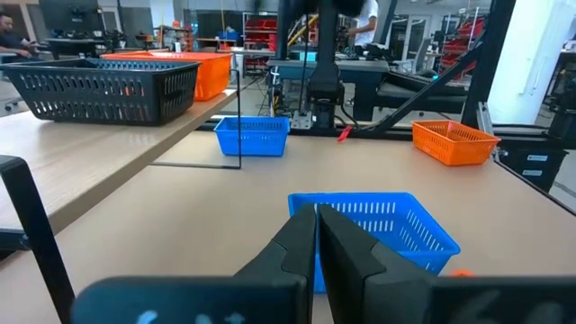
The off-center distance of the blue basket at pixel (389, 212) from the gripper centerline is 12 cm right.
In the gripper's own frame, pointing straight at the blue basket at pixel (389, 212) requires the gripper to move down.
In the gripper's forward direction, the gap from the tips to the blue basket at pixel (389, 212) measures 23 cm.
